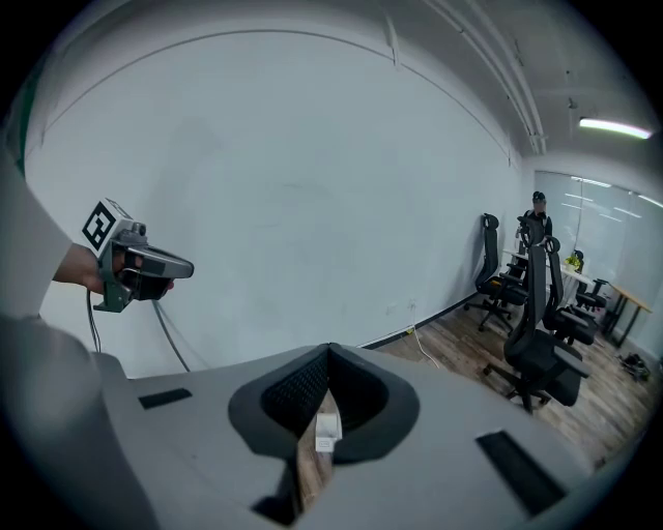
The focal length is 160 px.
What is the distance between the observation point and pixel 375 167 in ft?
2.368

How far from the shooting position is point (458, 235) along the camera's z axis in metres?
1.142

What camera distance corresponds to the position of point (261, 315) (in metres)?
0.766

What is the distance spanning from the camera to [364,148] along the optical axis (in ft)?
2.201

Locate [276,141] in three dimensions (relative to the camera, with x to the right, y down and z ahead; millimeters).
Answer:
(-234, -536, 541)

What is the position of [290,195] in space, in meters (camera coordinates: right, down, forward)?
(-0.178, -0.316, 0.639)

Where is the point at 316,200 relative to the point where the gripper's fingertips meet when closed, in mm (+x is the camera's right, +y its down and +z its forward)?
(-61, -360, 577)

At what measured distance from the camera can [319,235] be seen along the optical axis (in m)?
0.743

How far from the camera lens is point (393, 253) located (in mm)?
933

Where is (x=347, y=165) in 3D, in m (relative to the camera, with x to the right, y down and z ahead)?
(0.079, -0.492, 0.675)

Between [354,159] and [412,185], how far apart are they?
413 mm

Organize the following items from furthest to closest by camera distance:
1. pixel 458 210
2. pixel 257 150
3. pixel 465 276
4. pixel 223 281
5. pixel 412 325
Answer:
pixel 465 276 > pixel 412 325 > pixel 458 210 > pixel 223 281 > pixel 257 150

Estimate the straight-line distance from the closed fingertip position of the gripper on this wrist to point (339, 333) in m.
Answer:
0.971

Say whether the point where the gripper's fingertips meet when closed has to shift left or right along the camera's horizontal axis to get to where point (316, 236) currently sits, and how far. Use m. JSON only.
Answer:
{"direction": "left", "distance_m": 0.064}

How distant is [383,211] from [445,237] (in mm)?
684

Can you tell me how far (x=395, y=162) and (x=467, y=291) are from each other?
1786 millimetres

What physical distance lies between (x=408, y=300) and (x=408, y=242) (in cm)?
47.3

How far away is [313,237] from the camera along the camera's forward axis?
735 millimetres

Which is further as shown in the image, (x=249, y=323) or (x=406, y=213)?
(x=406, y=213)

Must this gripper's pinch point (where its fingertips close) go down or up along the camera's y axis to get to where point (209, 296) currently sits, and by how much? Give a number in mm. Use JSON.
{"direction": "down", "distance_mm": 89}

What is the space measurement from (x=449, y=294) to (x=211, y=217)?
1.959 metres

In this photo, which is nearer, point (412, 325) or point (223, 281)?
point (223, 281)

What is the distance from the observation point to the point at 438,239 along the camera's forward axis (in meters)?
1.057

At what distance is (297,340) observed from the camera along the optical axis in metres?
0.896

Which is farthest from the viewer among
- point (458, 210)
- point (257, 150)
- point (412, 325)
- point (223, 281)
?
point (412, 325)

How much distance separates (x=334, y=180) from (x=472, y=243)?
157.8cm

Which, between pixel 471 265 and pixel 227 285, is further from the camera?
pixel 471 265
